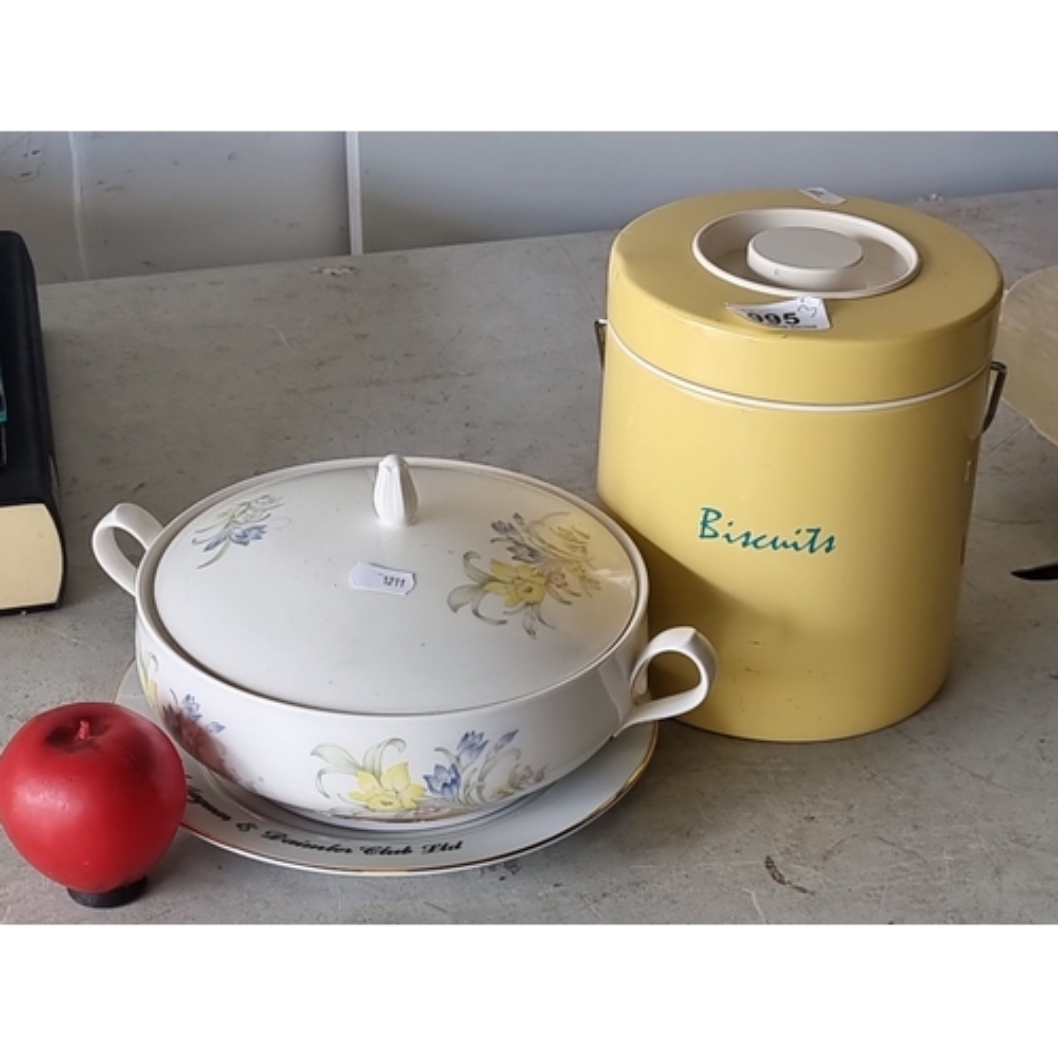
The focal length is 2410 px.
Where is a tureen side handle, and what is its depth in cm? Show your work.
Position in the image: (684, 697)
Endpoints: (618, 733), (701, 633)
Size in pixels = √((701 − 618)² + (733 − 633)²) = 130 px
Physical size ≈ 5.7 cm
Distance = focal length × physical size ÷ size in pixels = 2410 × 5.7 ÷ 130 = 105.7 cm
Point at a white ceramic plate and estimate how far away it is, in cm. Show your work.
Position in the image: (405, 847)
Endpoints: (185, 822), (633, 783)
Size in pixels = √((633 − 185)² + (822 − 783)²) = 450 px
Physical size ≈ 20.1 cm
Distance = focal length × physical size ÷ size in pixels = 2410 × 20.1 ÷ 450 = 107.6 cm
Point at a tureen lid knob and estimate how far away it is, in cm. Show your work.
Position in the image: (394, 491)
Endpoints: (392, 455), (398, 523)
Size in pixels = √((398 − 392)² + (523 − 455)²) = 68 px
Physical size ≈ 3.0 cm
Distance = focal length × physical size ÷ size in pixels = 2410 × 3.0 ÷ 68 = 106.3 cm
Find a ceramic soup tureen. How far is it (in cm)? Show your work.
Position in the image: (394, 637)
Endpoints: (136, 621), (712, 659)
Size in pixels = √((712 − 136)² + (659 − 621)²) = 577 px
Physical size ≈ 25.1 cm
Distance = focal length × physical size ÷ size in pixels = 2410 × 25.1 ÷ 577 = 104.8 cm
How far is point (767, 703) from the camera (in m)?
1.153
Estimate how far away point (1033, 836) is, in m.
1.122
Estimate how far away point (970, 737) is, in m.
1.183
